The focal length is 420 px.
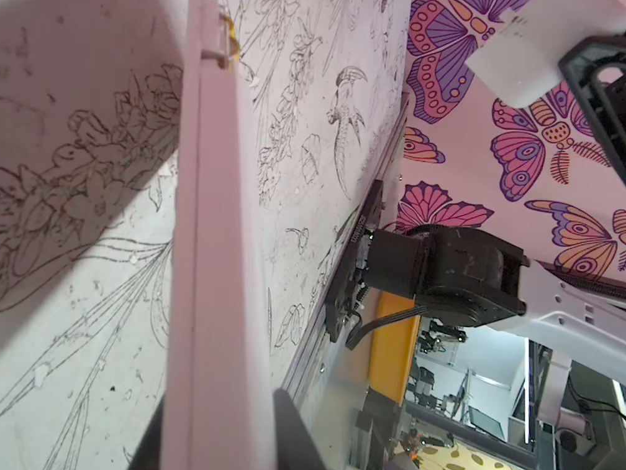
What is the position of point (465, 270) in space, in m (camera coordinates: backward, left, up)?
(-0.445, -0.138, -0.027)

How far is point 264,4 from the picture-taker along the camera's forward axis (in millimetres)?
180

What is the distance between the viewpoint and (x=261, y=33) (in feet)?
0.604

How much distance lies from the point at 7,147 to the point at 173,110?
2.44 inches

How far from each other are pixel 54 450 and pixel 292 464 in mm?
92

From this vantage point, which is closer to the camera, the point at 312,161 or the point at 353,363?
the point at 312,161

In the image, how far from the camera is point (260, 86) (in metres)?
0.197

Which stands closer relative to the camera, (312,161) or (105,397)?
(105,397)

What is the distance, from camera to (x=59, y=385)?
11.8cm

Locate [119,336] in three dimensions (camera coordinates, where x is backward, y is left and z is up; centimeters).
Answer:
(-13.9, 6.7, -3.2)

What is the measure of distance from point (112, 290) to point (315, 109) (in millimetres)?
193

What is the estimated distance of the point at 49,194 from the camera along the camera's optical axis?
3.79 inches

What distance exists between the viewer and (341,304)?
0.463m

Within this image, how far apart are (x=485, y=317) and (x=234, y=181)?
1.383 ft

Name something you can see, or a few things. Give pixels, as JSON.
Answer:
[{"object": "remote control", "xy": [213, 326]}]

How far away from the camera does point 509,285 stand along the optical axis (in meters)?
0.452

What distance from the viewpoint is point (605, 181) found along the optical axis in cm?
70.3

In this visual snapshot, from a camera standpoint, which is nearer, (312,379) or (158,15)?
(158,15)
